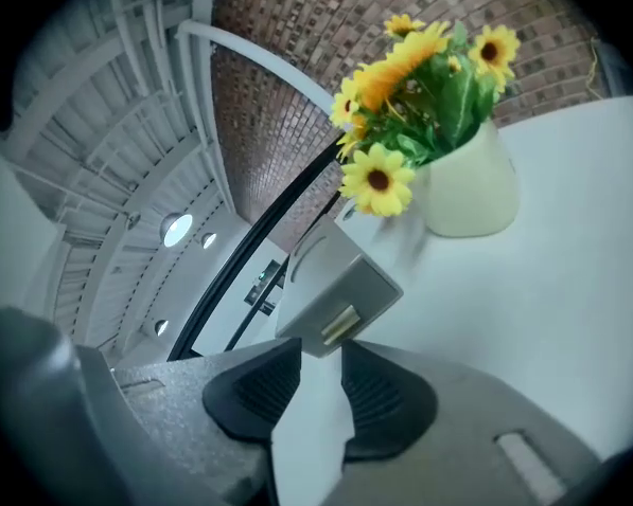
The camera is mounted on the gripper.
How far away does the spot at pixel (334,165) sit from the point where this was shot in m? 1.23 meters.
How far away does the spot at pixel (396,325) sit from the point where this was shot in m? 0.12 meters.
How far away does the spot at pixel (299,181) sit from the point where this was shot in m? 0.79 meters.
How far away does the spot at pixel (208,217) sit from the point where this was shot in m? 4.31 meters.
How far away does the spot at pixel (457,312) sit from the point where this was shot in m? 0.09 meters.
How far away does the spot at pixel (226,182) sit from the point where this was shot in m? 2.97 meters.
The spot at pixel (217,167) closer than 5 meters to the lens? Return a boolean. True
